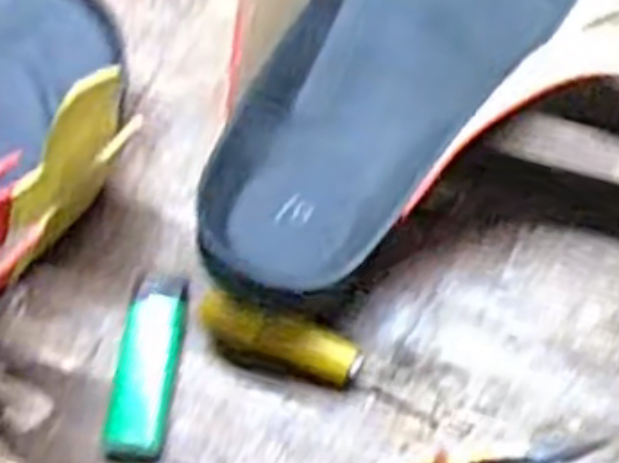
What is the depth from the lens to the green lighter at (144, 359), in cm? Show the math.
Opposite edges: (163, 276), (129, 462)
Actual size across the line of sight ≈ 8.3 cm
Apparent size = √((163 - 129)² + (462 - 276)²) = 189 px
Focal length ≈ 1090 px
Distance = focal length × actual size / apparent size = 1090 × 8.3 / 189 = 47.9 cm
